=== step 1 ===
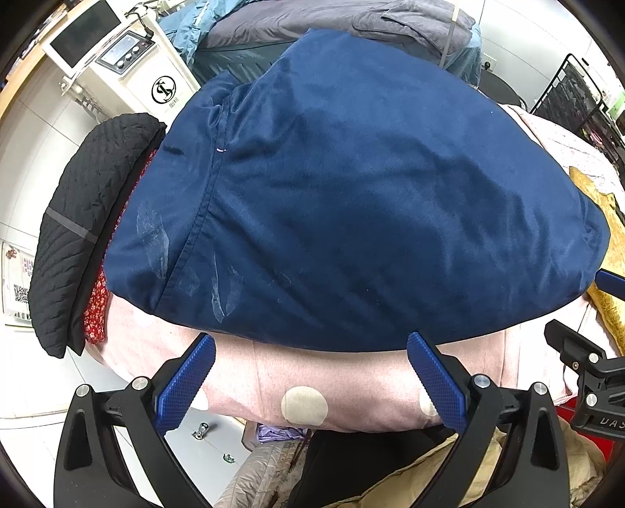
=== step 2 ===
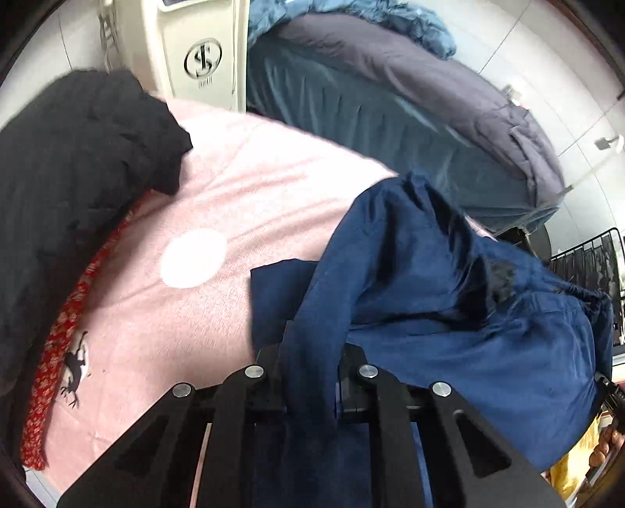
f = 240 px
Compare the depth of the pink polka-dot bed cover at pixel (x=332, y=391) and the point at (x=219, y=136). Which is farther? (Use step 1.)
The pink polka-dot bed cover at pixel (x=332, y=391)
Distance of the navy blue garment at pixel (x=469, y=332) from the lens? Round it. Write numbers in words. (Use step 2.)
Seven inches
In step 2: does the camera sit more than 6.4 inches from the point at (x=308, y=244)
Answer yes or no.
Yes
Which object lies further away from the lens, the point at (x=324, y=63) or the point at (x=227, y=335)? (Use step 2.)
The point at (x=324, y=63)
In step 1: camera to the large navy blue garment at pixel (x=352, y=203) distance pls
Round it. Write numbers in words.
Six inches
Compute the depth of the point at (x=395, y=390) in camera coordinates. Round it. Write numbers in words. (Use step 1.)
Fourteen inches
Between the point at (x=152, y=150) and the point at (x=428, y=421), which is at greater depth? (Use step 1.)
The point at (x=152, y=150)
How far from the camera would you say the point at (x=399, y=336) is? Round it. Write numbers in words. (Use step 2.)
Seven inches
